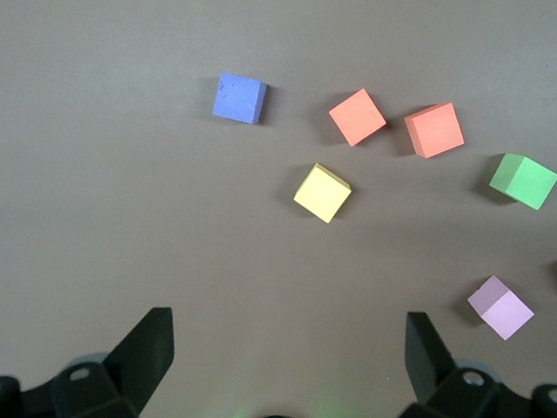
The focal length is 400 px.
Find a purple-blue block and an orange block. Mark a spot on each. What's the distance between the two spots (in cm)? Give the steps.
Purple-blue block: at (240, 95), depth ≈ 56.4 cm
Orange block: at (435, 132), depth ≈ 56.9 cm
Gap in the image plane ≈ 28.4 cm
Depth gap = 56.9 - 56.4 = 0.5 cm
Distance = √(gap in the image plane² + depth gap²) = √(28.4² + 0.5²) = 28.4 cm
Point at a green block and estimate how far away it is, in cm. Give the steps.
Position in the image: (521, 178)
Opposite edges: (513, 198), (533, 162)
Size in pixels = √((533 - 513)² + (198 - 162)²) = 41 px
True size ≈ 6.0 cm
Depth = focal length · true size / size in pixels = 400 · 6.0 / 41 = 58.5 cm
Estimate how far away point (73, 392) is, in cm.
9.9
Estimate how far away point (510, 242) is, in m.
0.655
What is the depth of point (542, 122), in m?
0.623
